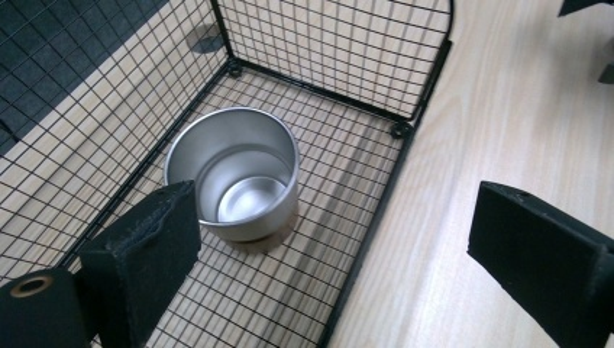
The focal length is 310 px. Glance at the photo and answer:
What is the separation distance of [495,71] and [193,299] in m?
0.36

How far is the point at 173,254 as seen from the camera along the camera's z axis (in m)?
0.07

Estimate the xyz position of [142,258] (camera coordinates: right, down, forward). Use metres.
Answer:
(-0.032, 0.017, 0.062)

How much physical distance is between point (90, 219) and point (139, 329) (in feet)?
0.82

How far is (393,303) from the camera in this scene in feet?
0.75

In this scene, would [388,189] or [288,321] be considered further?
[388,189]

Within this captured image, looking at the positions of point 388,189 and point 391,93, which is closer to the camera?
point 388,189

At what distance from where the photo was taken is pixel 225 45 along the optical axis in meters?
0.32

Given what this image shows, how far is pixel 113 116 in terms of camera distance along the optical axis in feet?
1.03

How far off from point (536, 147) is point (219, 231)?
0.29m

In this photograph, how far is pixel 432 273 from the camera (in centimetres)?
23.7

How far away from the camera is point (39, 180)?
286 mm

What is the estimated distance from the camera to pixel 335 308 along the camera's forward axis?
219 millimetres

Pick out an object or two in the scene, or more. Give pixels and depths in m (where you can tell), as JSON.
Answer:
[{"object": "bare table", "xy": [506, 131], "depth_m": 0.293}, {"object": "steel cup", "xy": [233, 173], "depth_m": 0.251}, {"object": "basket wall", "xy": [341, 50]}]

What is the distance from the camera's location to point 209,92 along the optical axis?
0.32m

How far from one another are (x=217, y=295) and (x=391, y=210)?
15.2 cm

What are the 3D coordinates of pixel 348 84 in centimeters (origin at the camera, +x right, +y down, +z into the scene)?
(4.4, -9.2, 32.5)

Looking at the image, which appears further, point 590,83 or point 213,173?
point 590,83
